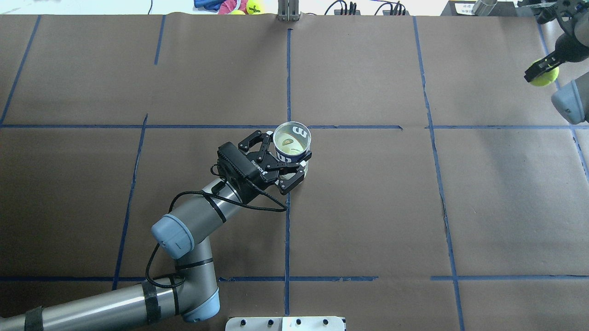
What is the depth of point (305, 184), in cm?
84.0
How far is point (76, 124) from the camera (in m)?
0.89
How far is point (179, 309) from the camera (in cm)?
60.7
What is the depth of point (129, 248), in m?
0.78
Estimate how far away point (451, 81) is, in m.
0.95
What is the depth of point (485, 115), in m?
0.91
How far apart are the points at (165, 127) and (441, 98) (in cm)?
79.2
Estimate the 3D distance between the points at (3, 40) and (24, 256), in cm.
68.4
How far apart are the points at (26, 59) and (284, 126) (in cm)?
87.7
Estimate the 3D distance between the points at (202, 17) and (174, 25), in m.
0.09
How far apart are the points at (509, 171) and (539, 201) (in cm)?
9.9
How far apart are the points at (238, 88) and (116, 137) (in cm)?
36.0
